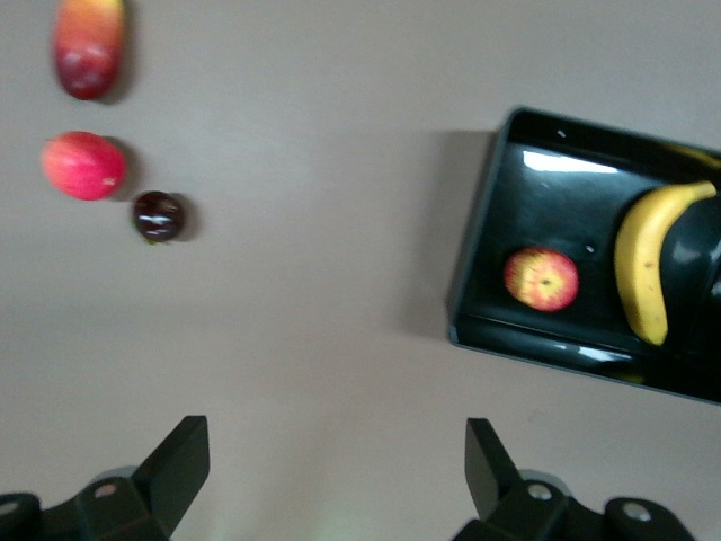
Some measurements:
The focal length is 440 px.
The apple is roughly 8 centimetres across.
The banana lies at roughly 48 centimetres from the camera.
